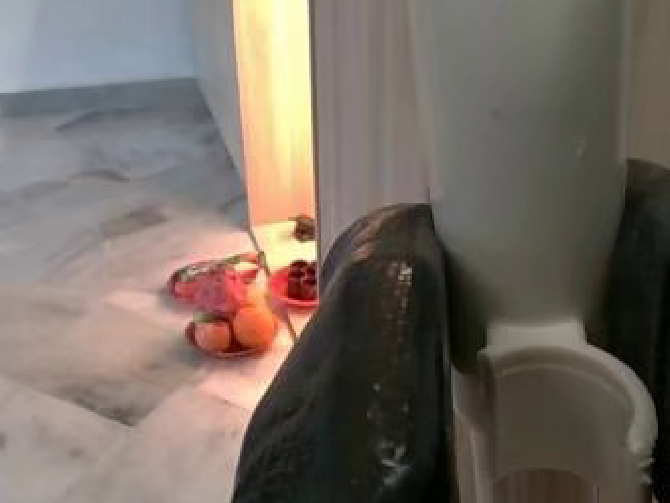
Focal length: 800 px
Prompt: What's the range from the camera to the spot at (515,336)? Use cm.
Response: 7.6cm

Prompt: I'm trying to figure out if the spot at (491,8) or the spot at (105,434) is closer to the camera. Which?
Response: The spot at (491,8)

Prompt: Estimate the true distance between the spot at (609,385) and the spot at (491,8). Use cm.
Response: 3.5cm

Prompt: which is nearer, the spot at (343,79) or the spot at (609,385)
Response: The spot at (609,385)

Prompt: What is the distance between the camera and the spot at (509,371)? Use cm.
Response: 7.4cm

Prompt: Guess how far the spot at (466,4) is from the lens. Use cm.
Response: 6.9cm

